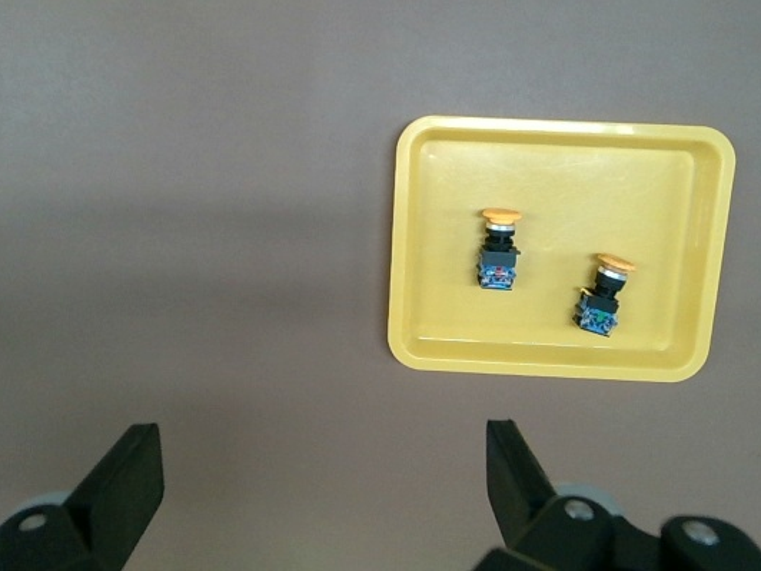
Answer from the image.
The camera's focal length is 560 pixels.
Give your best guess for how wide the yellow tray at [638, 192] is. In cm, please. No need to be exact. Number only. 34
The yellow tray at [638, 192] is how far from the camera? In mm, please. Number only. 575
